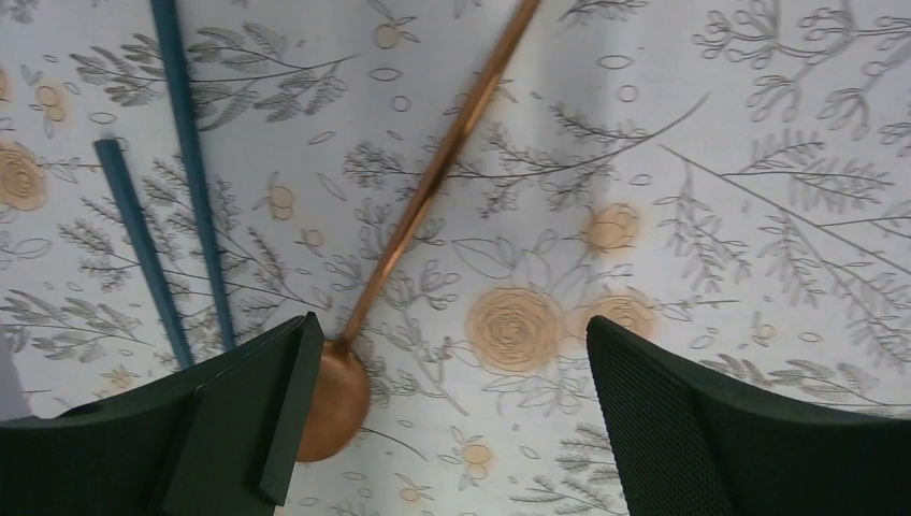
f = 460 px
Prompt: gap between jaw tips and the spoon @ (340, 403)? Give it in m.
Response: I estimate 0.076 m.

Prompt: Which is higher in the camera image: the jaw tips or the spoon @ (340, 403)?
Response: In the camera image, the jaw tips appear higher than the spoon @ (340, 403).

